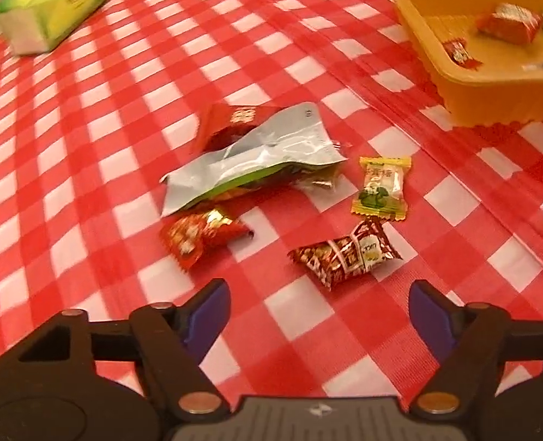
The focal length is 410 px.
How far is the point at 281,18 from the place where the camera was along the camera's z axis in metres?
0.37

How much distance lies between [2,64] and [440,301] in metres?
0.61

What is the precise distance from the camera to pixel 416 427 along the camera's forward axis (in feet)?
0.18

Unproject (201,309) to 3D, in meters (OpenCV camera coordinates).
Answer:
(-0.021, 0.027, 0.119)

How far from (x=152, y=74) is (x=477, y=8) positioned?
329mm

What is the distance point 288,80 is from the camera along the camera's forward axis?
0.31m

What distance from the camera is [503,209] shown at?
214 millimetres

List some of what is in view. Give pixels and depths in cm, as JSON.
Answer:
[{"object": "checkered tablecloth", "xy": [58, 170], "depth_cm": 29.9}]

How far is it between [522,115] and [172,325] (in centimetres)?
26.9

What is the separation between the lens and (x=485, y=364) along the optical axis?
0.225 feet

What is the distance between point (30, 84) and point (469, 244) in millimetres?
469

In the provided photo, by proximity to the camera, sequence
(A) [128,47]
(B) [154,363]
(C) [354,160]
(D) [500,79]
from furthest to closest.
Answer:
(A) [128,47]
(C) [354,160]
(D) [500,79]
(B) [154,363]

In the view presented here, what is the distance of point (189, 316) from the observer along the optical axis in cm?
11.2

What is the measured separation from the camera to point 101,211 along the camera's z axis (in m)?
0.27

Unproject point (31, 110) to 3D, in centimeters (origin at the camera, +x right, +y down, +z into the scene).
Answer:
(-25.6, -10.7, 36.3)

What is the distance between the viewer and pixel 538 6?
1.051 feet

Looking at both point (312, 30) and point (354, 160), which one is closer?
point (354, 160)
